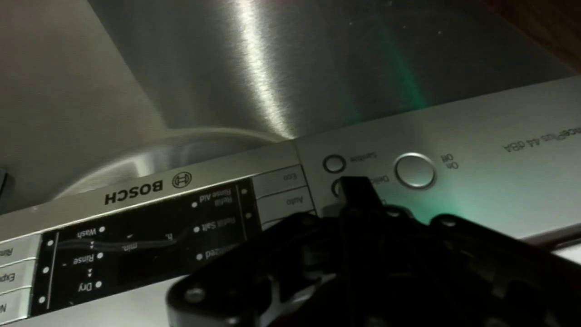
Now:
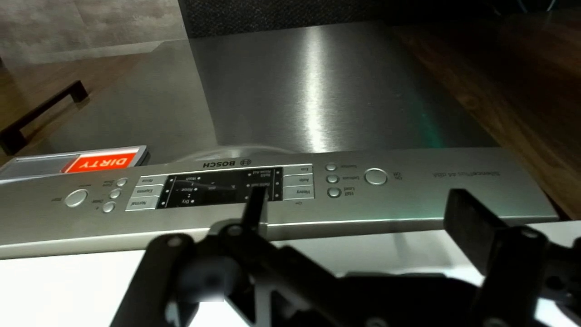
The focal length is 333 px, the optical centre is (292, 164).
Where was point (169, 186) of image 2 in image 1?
[49, 258]
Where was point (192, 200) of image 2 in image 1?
[98, 281]
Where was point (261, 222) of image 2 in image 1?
on the gripper
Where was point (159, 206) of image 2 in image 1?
[34, 309]
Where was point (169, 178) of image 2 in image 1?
[44, 239]
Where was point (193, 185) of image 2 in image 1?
[93, 247]
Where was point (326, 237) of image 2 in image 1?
hidden
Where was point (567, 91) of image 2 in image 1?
out of view
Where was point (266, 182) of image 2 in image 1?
[229, 217]
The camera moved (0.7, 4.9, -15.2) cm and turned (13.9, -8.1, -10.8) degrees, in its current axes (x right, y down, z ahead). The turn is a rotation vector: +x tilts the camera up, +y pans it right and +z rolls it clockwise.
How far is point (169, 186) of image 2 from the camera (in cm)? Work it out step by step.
Match in image 1: (49, 258)
Lens distortion: small
With the camera's turn undone = (49, 258) rotated by (-13.9, 8.1, 10.8) degrees = (79, 294)
Parallax in y = 294 - 186 = 108 px
Pixels from centre = 294 - 164 = 130 px
Depth = (focal length * move down - pixels from centre * move ahead) / parallax = (333 * 4.9 - 130 * (-15.2)) / 108 = (1631.7 - (-1976)) / 108 = 3607.7 / 108 = 33.4 cm
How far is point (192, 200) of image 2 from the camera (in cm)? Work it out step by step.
Match in image 1: (98, 281)
Lens distortion: small
With the camera's turn undone = (98, 281) rotated by (-13.9, 8.1, 10.8) degrees = (114, 331)
Parallax in y = 331 - 200 = 131 px
Pixels from centre = 331 - 164 = 167 px
Depth = (focal length * move down - pixels from centre * move ahead) / parallax = (333 * 4.9 - 167 * (-15.2)) / 131 = (1631.7 - (-2538.4)) / 131 = 4170.1 / 131 = 31.8 cm
